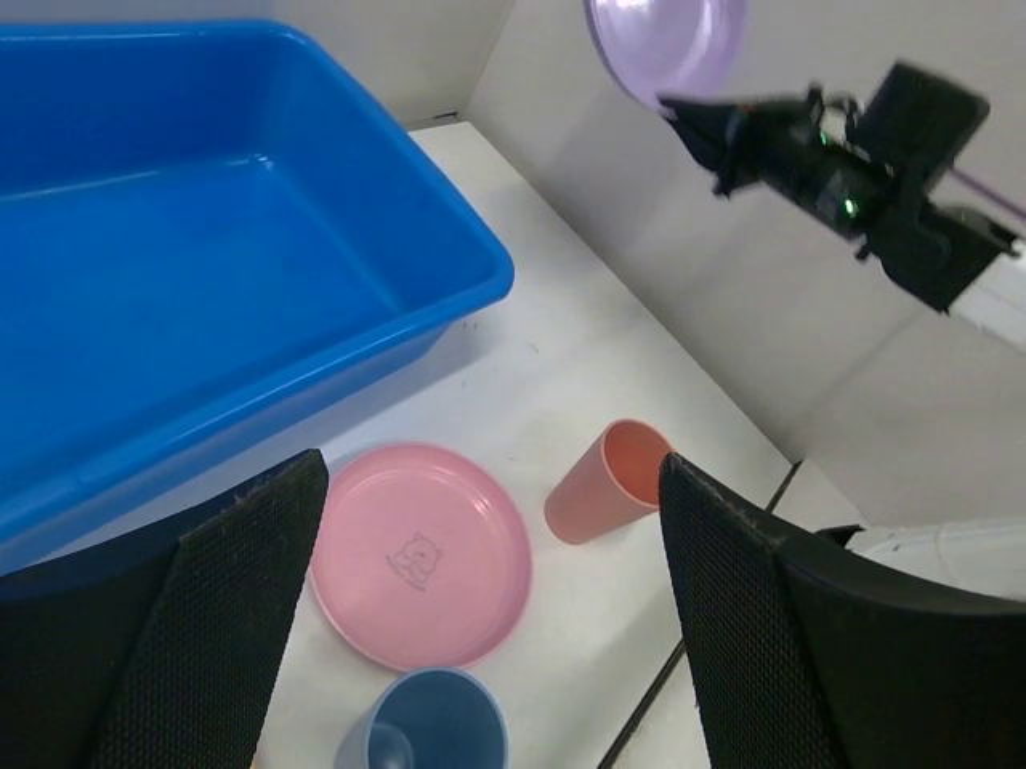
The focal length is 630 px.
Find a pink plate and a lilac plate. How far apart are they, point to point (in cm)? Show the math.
Pink plate: at (422, 551), depth: about 54.5 cm
Lilac plate: at (661, 47), depth: about 54.2 cm
Offset in the image plane: about 48.4 cm
Depth offset = 54.5 - 54.2 = 0.3 cm
Distance = sqrt(offset in the image plane^2 + depth offset^2) = sqrt(48.4^2 + 0.3^2) = 48.4 cm
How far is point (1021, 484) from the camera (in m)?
0.726
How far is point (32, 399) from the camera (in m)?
0.468
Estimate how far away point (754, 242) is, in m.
0.805
